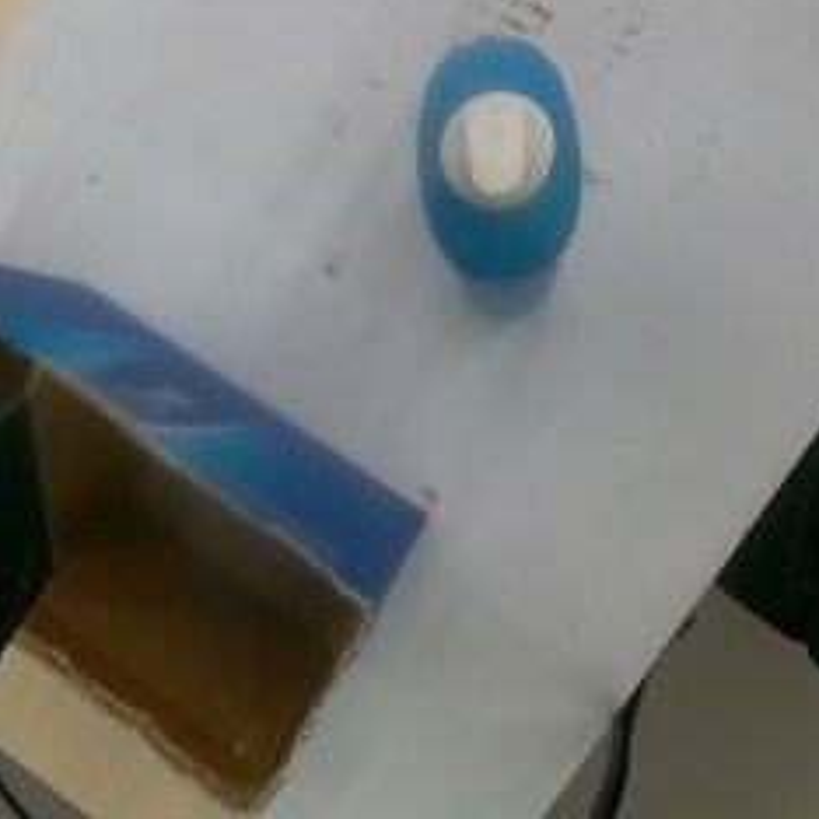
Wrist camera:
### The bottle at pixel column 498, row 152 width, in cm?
5.0

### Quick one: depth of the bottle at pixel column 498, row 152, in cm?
21.1

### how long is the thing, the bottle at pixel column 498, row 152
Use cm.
8.0

